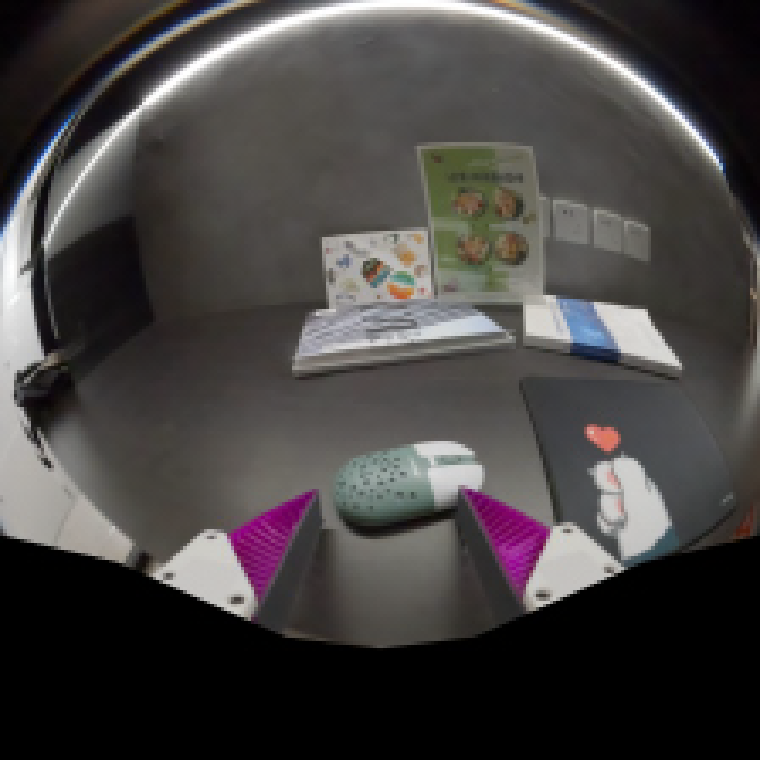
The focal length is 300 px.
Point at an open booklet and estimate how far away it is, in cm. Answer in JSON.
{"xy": [395, 334], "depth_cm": 42.5}
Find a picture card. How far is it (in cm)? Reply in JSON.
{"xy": [374, 266], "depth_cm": 55.4}
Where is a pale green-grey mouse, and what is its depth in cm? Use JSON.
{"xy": [405, 486], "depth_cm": 17.5}
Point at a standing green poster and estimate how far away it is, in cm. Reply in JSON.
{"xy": [480, 225], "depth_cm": 44.9}
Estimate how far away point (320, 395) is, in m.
0.332
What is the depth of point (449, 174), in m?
0.410
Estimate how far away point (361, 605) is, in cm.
13.5
